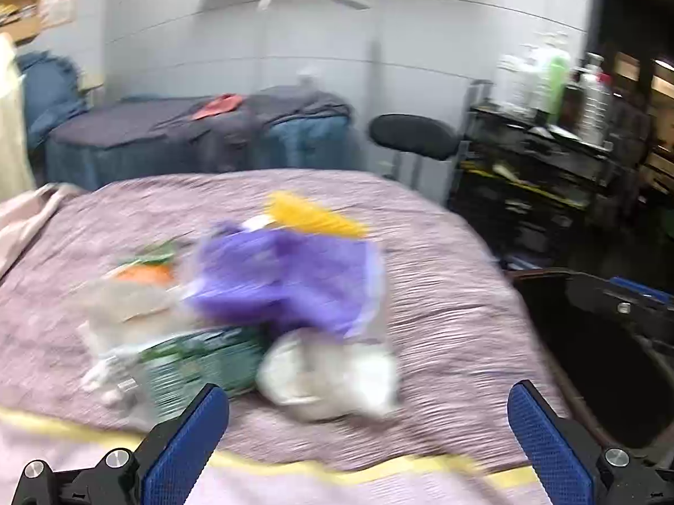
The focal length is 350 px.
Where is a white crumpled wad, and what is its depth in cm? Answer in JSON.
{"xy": [329, 378], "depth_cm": 20.1}
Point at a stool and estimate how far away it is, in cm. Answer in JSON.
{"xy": [414, 135], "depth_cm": 103.5}
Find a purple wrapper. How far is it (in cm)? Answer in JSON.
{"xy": [289, 277], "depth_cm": 20.4}
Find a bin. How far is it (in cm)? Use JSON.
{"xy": [596, 360], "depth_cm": 45.2}
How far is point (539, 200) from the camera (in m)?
0.729
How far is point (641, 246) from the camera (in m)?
2.455
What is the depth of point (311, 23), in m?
1.117
